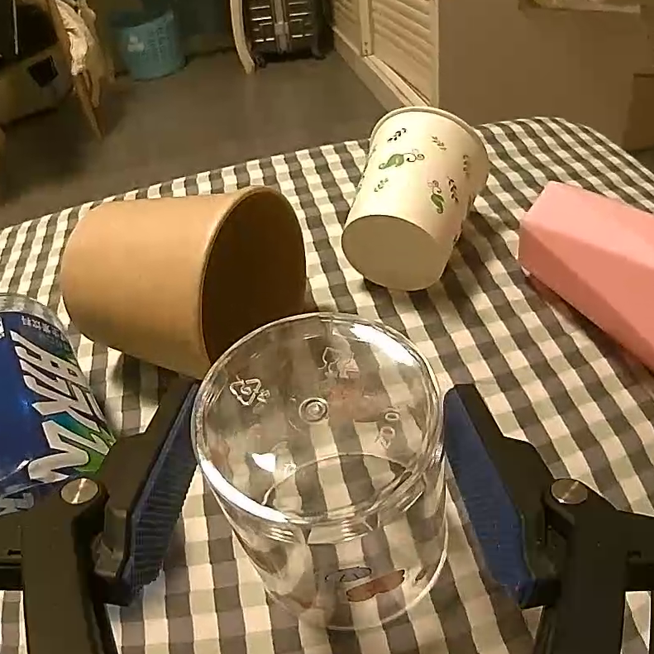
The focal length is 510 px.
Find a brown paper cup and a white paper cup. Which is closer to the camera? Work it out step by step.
Brown paper cup: at (164, 282), depth ≈ 17.5 cm
White paper cup: at (426, 170), depth ≈ 23.8 cm
Compare the depths: 17.5 < 23.8
Answer: brown paper cup
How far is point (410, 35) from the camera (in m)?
1.307
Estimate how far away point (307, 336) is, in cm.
11.8
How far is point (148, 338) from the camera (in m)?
0.185
